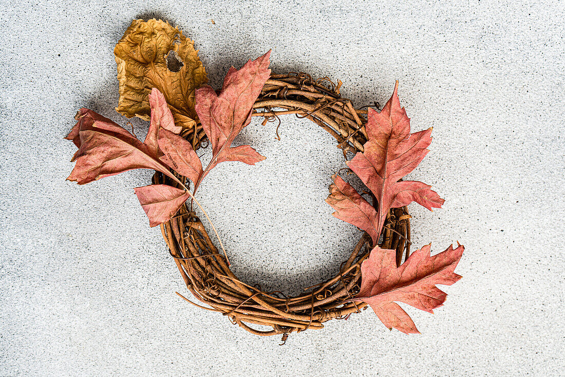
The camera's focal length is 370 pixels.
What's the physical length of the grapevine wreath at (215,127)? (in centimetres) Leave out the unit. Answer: 30.4
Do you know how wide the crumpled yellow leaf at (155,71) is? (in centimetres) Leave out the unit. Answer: 7.0
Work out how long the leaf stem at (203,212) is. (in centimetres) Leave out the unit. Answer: 8.5
